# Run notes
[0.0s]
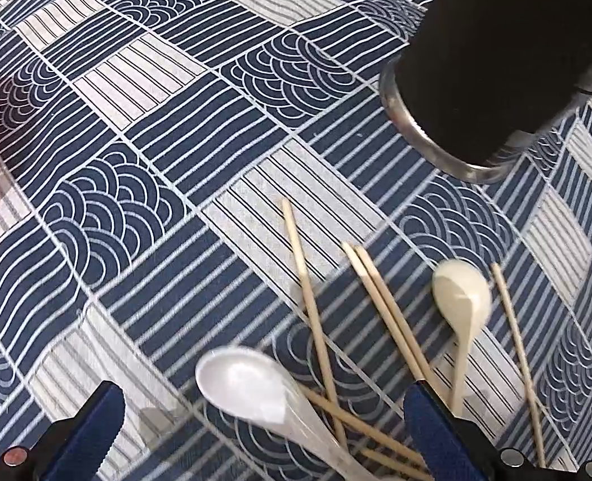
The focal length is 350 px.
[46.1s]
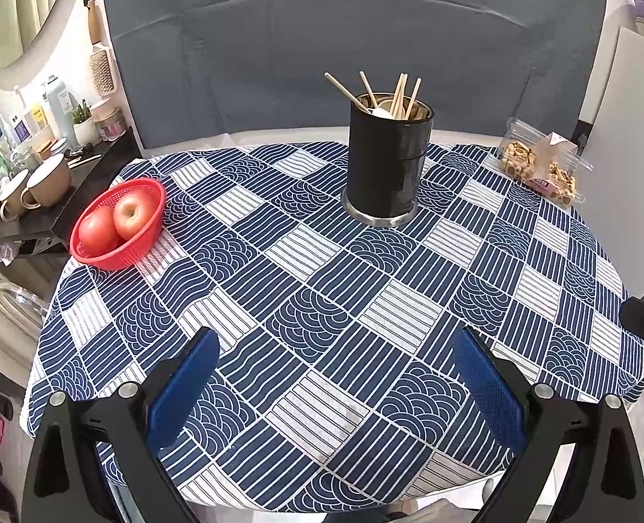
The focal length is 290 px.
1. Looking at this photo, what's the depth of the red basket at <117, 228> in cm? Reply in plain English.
The distance from the camera to the red basket at <117, 228> is 33.3 cm.
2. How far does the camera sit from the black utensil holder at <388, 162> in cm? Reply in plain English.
The distance between the lens and the black utensil holder at <388, 162> is 32.8 cm.
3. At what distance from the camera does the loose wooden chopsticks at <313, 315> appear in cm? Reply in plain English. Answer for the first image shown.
Looking through the camera, the loose wooden chopsticks at <313, 315> is about 17.0 cm away.
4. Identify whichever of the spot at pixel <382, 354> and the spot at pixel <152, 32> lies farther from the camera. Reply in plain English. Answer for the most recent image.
When the spot at pixel <382, 354> and the spot at pixel <152, 32> are compared by camera distance, the farther is the spot at pixel <152, 32>.
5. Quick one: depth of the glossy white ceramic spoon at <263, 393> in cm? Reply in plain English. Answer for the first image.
The glossy white ceramic spoon at <263, 393> appears at a camera distance of 14.3 cm.
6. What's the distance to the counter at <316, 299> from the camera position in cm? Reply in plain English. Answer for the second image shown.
The camera is separated from the counter at <316, 299> by 33.3 cm.
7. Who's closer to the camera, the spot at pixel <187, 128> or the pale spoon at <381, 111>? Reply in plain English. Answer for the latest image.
The spot at pixel <187, 128> and the pale spoon at <381, 111> differ in depth, and the closer of them is the pale spoon at <381, 111>.
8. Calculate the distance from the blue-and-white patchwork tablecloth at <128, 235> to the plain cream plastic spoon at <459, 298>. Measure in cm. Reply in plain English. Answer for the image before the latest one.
Taking depth into account, the blue-and-white patchwork tablecloth at <128, 235> and the plain cream plastic spoon at <459, 298> are 18.6 cm apart.
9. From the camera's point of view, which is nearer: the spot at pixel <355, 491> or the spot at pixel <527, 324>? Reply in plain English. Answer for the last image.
In the comparison between the spot at pixel <355, 491> and the spot at pixel <527, 324>, the closer to the camera is the spot at pixel <355, 491>.
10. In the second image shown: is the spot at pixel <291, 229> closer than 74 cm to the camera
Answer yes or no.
Yes.
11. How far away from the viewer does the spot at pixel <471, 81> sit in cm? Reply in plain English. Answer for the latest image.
In camera coordinates, the spot at pixel <471, 81> has a depth of 48.4 cm.
